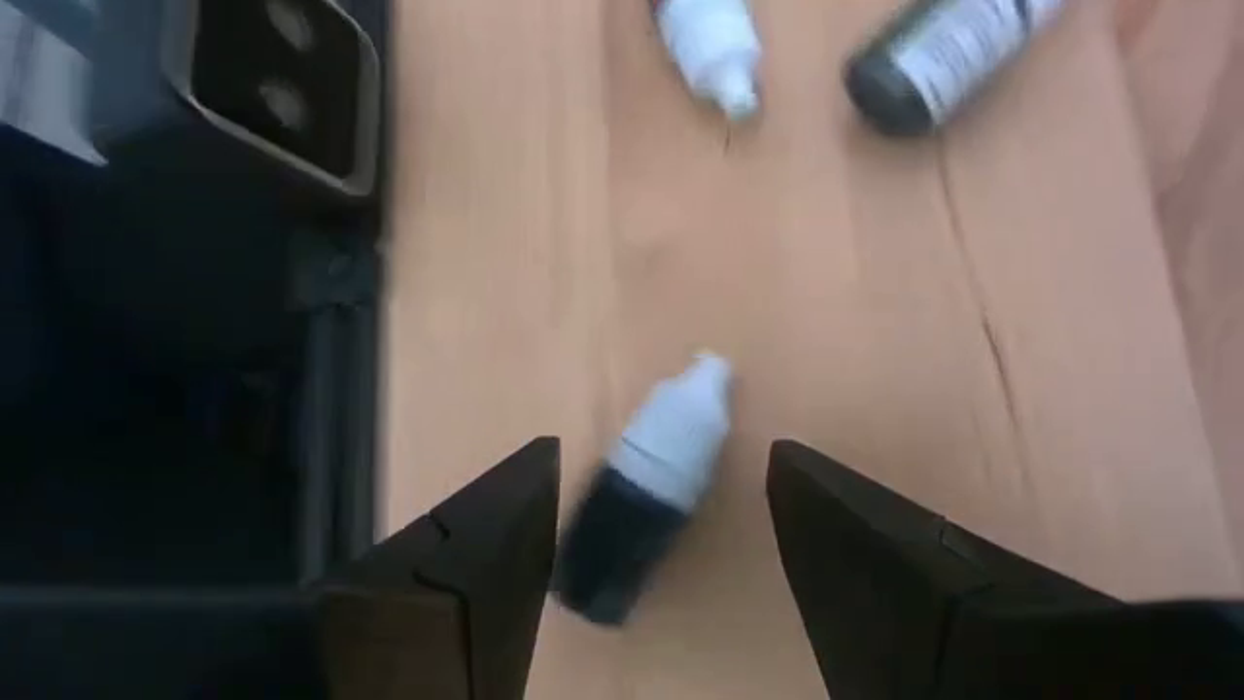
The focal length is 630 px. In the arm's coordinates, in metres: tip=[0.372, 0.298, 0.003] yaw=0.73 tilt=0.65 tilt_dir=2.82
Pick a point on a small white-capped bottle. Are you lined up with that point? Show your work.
Small white-capped bottle: pixel (642, 487)
Where the gripper would land if lowered straight down: (678, 460)
Offset right in the picture ≈ -0.005 m
Offset up in the picture ≈ -0.004 m
Picture right, in the arm's axes = (cos(yaw), sin(yaw)) = (cos(0.73), sin(0.73)) = (0.745, 0.667)
Picture up, in the arm's axes = (-sin(yaw), cos(yaw)) = (-0.667, 0.745)
Move = offset right × picture right + offset up × picture up = -0.005 × (0.745, 0.667) + (-0.004) × (-0.667, 0.745) = (-0.001, -0.006) m
New position = tip + move = (0.372, 0.298) + (-0.001, -0.006) = (0.371, 0.292) m
Length of the move = √((-0.001)² + (-0.006)²) = 0.006 m
Lined up (within 0.02 m)? 0.006 < 0.02, so yes
